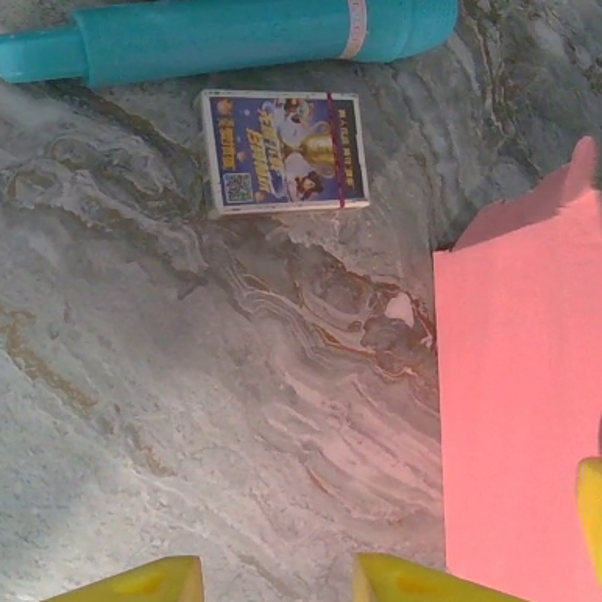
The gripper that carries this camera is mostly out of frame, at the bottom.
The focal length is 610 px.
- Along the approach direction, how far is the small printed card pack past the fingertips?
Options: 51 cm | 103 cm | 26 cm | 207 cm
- 26 cm
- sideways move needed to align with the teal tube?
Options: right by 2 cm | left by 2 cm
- left by 2 cm
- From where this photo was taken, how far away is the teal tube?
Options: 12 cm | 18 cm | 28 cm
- 28 cm
